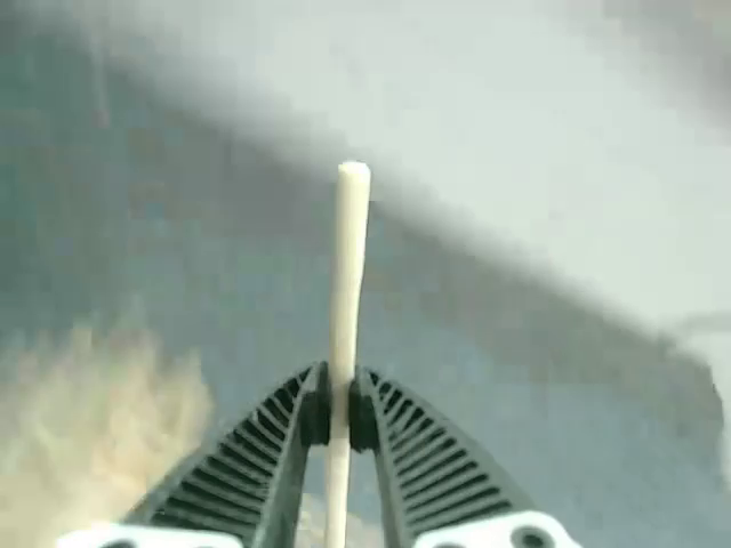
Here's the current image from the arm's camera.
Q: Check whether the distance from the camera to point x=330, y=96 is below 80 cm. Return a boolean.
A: True
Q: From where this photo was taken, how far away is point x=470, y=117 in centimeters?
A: 46.0
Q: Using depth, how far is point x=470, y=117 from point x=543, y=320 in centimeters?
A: 20.2
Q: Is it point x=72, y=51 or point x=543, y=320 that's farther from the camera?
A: point x=543, y=320
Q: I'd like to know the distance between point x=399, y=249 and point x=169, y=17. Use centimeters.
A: 25.5
